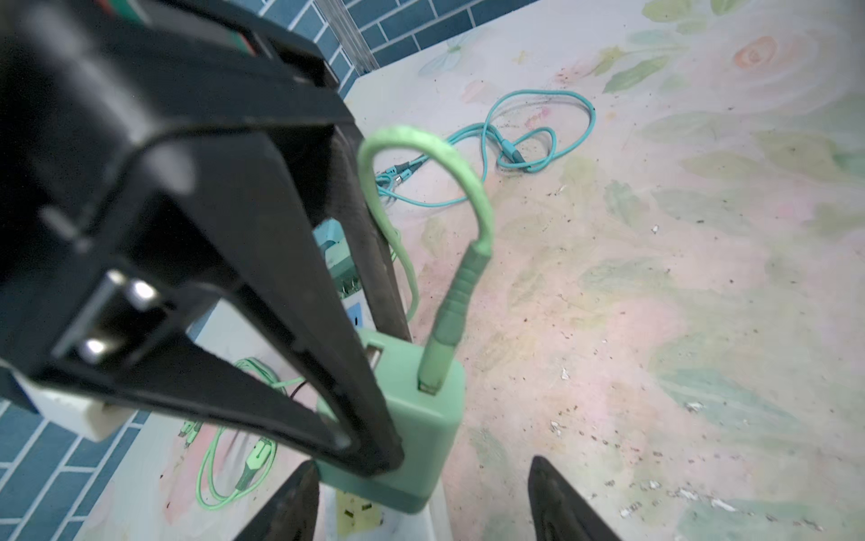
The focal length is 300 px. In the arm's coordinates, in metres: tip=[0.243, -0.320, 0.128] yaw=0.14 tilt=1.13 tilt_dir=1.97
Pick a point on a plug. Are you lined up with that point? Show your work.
Plug: at (421, 421)
Where the gripper would land if lowered vertically: (417, 471)
Error right in the picture ≈ 0.013 m
Error up in the picture ≈ 0.007 m
Picture right, in the arm's axes = (cos(yaw), sin(yaw)) = (cos(0.14), sin(0.14)) = (0.990, 0.140)
Picture up, in the arm's axes = (-sin(yaw), cos(yaw)) = (-0.140, 0.990)
Move = error right × picture right + error up × picture up = 0.013 × (0.990, 0.140) + 0.007 × (-0.140, 0.990) = (0.012, 0.009) m
Target = tip + move = (0.243, -0.320) + (0.012, 0.009) = (0.255, -0.311) m
Distance to move = √(0.012² + 0.009²) = 0.015 m
Lined up (within 0.02 m)? 0.015 < 0.02, so yes
